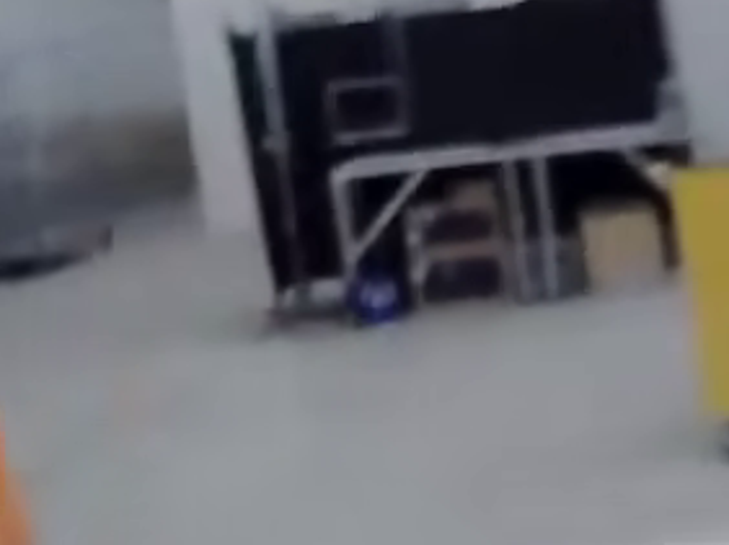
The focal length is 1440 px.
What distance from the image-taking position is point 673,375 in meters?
5.544

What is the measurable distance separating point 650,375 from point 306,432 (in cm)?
139.1

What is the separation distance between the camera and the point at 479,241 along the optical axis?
24.524 feet

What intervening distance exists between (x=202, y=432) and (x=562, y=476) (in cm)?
171.1

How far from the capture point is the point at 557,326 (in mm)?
6883

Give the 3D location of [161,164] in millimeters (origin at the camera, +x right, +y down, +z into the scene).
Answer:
(-1369, -711, 9413)

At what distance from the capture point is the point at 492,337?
6.785m

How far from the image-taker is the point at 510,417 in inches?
205.86

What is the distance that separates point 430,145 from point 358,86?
19.66 inches

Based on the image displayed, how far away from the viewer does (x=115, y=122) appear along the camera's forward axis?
359.35 inches

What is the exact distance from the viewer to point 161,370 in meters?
6.887

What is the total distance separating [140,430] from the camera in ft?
18.687

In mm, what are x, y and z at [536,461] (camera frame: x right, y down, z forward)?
(553, 617, 4610)

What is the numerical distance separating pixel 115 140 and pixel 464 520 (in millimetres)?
5608

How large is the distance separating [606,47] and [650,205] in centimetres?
84.7

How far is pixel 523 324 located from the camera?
6.978 metres

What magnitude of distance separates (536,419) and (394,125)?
8.676 ft

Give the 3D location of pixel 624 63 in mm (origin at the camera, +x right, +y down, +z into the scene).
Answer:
(1301, -1055, 7064)
